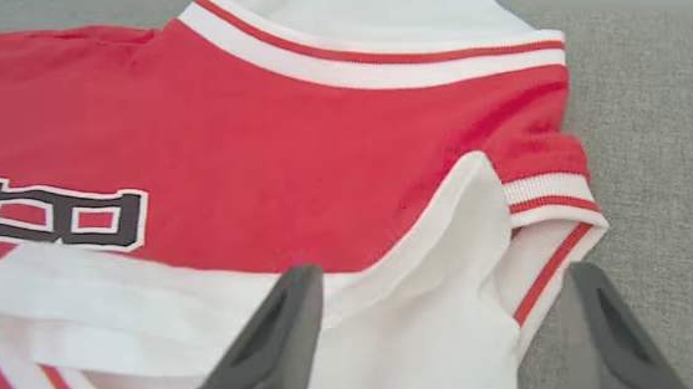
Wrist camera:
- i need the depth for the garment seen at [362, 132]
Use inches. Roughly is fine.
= 8
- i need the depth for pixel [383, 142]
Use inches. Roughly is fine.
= 8
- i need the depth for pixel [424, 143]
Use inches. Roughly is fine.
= 8
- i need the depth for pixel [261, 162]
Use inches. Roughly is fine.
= 8
